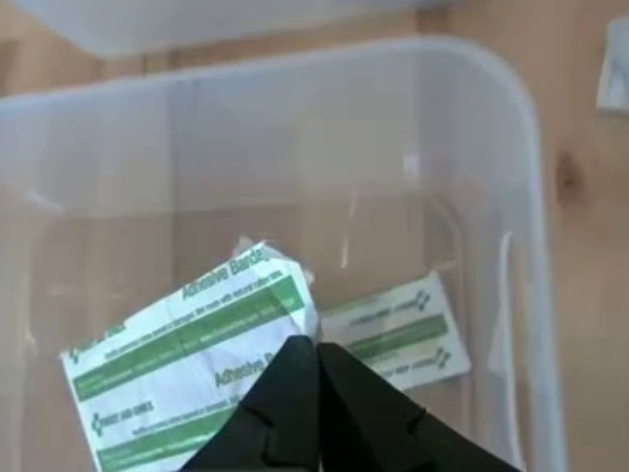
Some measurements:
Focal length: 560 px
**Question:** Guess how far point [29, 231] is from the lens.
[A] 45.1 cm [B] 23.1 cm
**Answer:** B

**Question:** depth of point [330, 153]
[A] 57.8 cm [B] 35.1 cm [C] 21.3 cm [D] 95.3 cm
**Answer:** C

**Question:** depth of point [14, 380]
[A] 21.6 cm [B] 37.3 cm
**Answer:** A

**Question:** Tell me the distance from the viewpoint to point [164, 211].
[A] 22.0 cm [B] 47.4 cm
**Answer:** A

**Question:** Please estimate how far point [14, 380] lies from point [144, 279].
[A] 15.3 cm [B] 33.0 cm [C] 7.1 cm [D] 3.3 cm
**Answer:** C

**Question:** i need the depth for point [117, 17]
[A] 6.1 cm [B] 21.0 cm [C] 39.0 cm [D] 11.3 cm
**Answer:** B

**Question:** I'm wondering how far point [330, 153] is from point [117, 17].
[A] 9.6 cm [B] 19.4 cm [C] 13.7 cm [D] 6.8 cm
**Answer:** A

